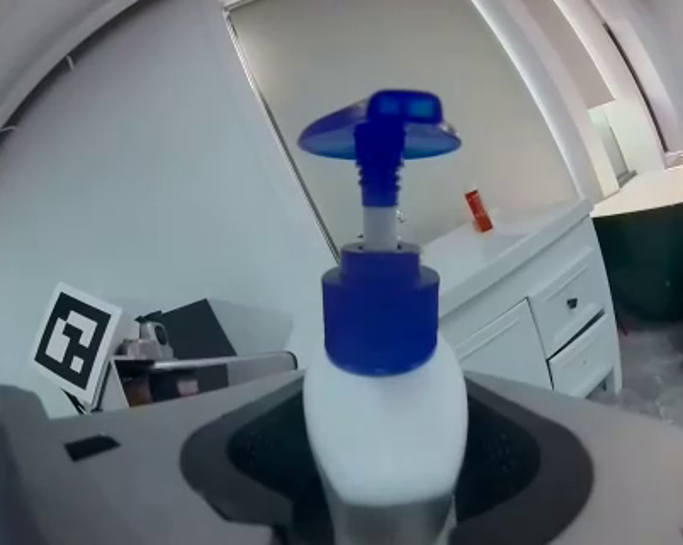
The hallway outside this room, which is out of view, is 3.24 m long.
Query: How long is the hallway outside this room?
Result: The hallway is 3.24 m long.
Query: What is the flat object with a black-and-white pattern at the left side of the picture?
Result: A square printed marker
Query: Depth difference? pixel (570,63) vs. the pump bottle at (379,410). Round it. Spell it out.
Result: thirty-nine inches
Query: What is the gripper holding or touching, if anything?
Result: It appears to be holding a white bottle with a blue pump top.
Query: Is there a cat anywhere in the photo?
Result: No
